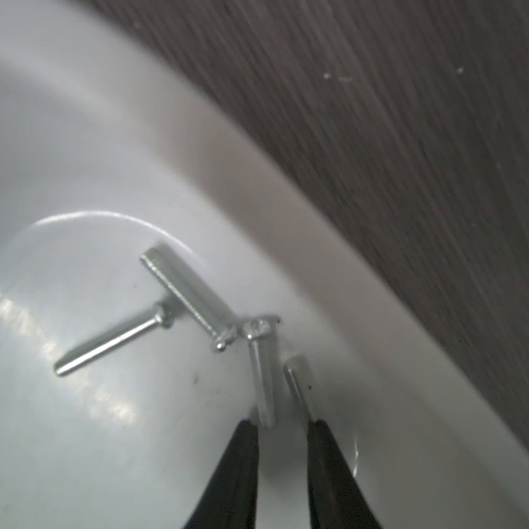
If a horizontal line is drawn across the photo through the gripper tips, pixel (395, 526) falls below it.
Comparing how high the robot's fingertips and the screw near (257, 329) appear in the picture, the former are lower.
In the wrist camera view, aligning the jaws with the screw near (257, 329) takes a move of 1 centimetre left and 3 centimetres up.
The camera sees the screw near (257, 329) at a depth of 9 centimetres.
